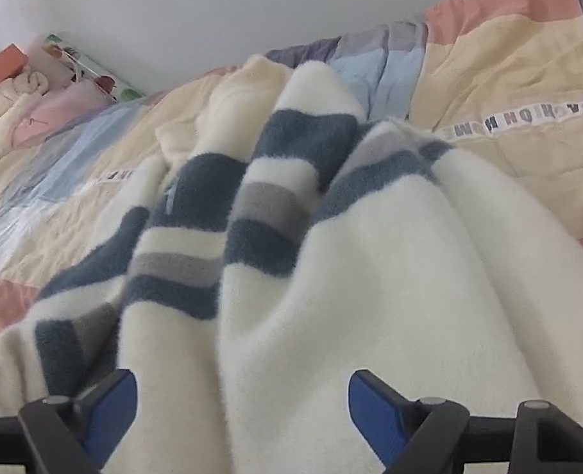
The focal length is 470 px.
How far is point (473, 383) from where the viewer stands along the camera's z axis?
0.175 metres

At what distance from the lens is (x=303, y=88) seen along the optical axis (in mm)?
437

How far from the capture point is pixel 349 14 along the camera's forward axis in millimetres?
1531

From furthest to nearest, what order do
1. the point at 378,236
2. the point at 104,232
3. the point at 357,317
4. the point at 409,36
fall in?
the point at 409,36, the point at 104,232, the point at 378,236, the point at 357,317

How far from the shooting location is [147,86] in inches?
76.65

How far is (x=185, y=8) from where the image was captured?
5.443ft

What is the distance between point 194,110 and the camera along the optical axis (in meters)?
0.711

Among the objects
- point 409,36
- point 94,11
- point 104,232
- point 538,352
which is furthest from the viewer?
point 94,11

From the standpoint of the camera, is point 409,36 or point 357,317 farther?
point 409,36

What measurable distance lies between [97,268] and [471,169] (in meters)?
0.291

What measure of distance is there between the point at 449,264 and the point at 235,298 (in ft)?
0.372

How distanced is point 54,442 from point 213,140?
37.6 centimetres

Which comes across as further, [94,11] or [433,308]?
[94,11]

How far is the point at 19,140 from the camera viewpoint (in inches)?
64.39

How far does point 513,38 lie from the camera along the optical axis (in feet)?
1.615

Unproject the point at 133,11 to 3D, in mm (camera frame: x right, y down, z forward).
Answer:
(-615, -926, 1709)

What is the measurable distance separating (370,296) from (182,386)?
0.104 meters

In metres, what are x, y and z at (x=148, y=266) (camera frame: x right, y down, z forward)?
(-0.094, 0.019, 0.304)

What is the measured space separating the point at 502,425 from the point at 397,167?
22.7cm

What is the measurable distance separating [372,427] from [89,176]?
68.6 cm

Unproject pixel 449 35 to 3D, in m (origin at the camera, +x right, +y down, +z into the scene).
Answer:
(0.216, -0.270, 0.577)

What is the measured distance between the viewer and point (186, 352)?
0.245 metres

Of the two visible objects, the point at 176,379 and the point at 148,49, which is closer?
the point at 176,379
